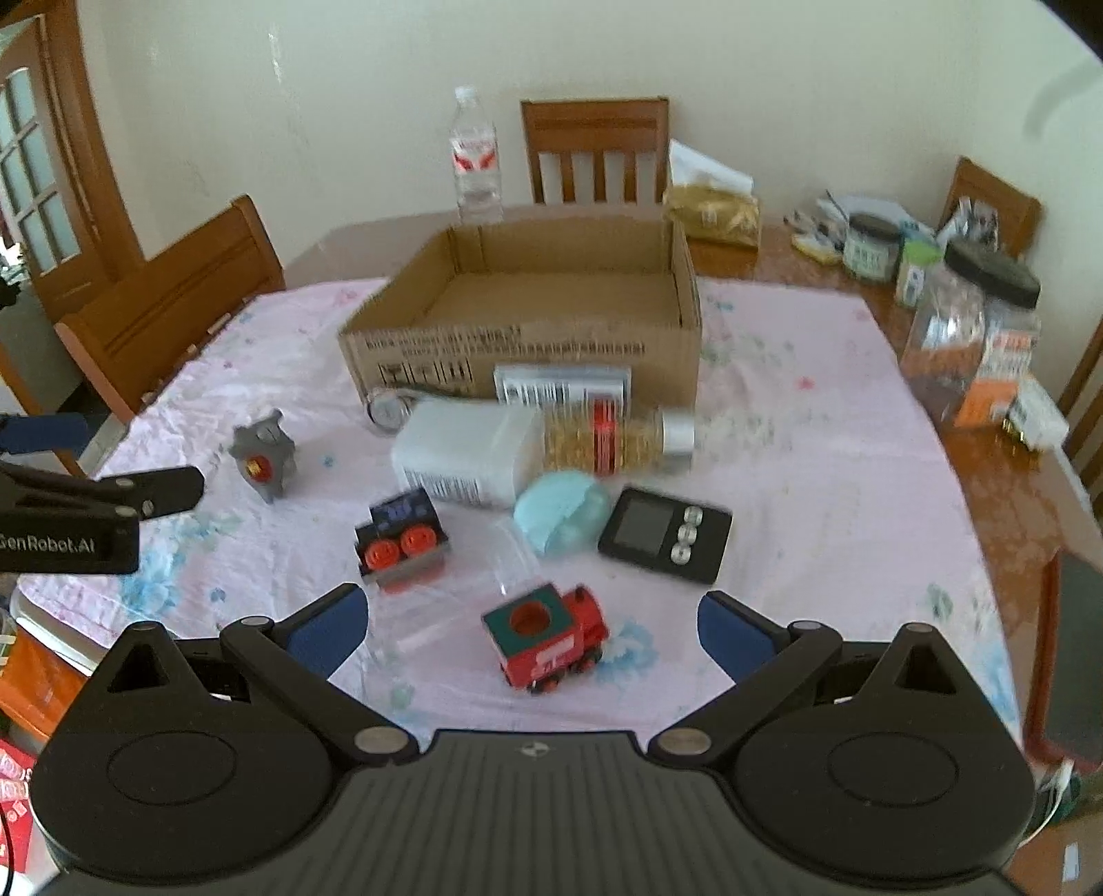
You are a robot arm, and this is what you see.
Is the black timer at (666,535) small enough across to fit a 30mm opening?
no

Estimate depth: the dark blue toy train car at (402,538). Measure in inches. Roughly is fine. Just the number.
11

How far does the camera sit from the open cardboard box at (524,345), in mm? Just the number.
322

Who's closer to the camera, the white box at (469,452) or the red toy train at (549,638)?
red toy train

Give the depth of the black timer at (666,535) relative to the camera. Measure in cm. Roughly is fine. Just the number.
28

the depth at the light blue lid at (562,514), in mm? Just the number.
280

